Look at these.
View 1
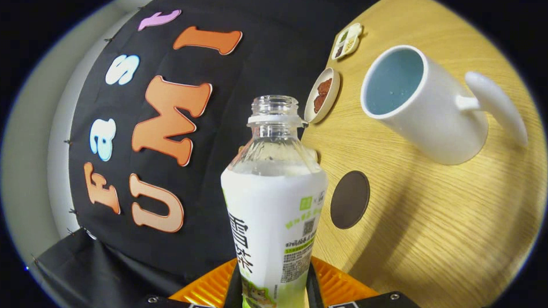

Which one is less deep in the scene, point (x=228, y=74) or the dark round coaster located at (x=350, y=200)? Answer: The dark round coaster located at (x=350, y=200).
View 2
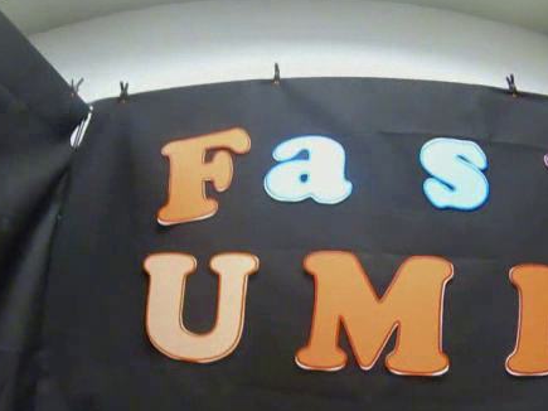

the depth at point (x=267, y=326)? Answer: 888 millimetres.
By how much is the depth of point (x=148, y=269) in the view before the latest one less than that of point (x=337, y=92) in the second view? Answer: 628 millimetres.
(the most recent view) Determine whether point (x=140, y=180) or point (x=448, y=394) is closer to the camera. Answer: Point (x=448, y=394).
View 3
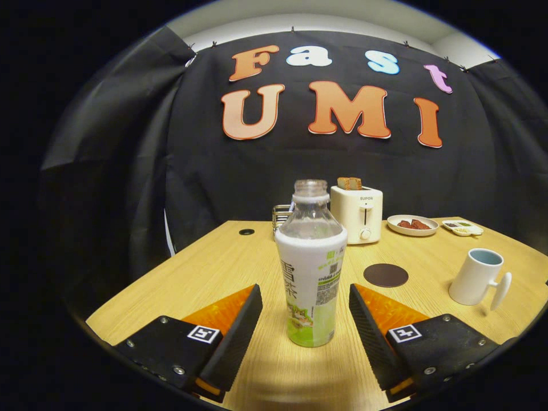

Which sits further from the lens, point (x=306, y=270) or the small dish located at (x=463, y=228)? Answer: The small dish located at (x=463, y=228).
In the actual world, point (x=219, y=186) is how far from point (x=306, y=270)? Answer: 739 millimetres.
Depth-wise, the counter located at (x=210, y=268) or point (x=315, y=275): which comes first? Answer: Point (x=315, y=275).
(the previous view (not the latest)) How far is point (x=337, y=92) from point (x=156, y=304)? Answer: 907 millimetres.
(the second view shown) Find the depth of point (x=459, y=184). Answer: 1041 millimetres.
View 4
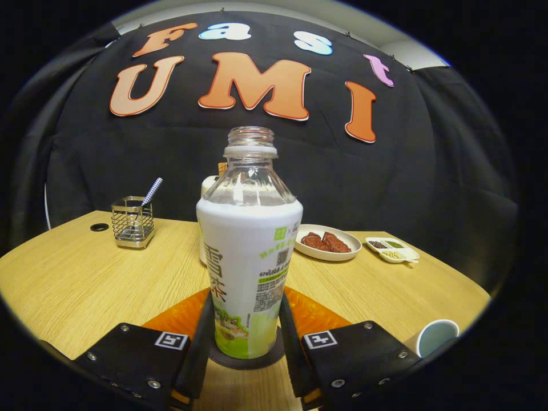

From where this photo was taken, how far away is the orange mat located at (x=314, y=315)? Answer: 97 millimetres.
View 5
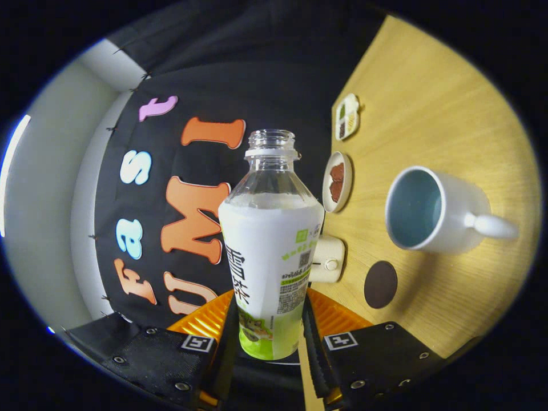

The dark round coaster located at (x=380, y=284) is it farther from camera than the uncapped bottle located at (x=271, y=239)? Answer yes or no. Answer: Yes.
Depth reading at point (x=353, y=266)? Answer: 403 millimetres.
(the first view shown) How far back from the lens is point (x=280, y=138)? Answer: 97 millimetres.
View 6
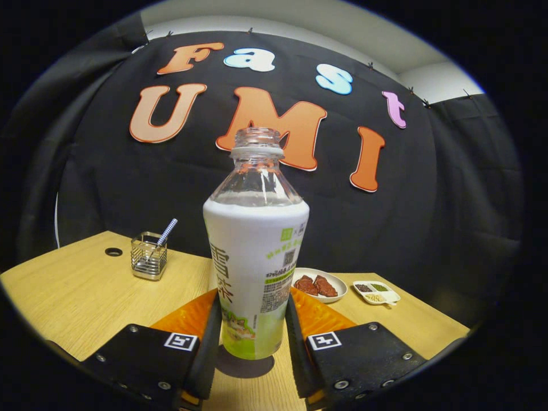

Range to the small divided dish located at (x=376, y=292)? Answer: 446 millimetres.
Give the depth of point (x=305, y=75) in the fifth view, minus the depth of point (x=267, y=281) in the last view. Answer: 685 millimetres.
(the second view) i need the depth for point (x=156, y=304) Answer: 954 millimetres.
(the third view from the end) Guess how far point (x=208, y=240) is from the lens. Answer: 87 millimetres.
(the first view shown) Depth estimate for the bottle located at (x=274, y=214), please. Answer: 80 millimetres.
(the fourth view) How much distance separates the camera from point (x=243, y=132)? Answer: 90 millimetres.
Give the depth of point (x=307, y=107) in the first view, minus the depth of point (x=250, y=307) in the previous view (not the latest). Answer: 560 millimetres.
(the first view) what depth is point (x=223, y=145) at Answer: 674 millimetres.
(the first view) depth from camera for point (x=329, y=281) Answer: 90 millimetres.
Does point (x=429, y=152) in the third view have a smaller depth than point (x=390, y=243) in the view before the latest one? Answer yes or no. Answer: No.
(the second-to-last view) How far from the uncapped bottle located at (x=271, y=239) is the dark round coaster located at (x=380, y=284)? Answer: 332 millimetres.
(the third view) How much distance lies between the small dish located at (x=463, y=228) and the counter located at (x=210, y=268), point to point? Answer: 796 millimetres.
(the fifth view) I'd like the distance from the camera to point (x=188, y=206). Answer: 710 millimetres.
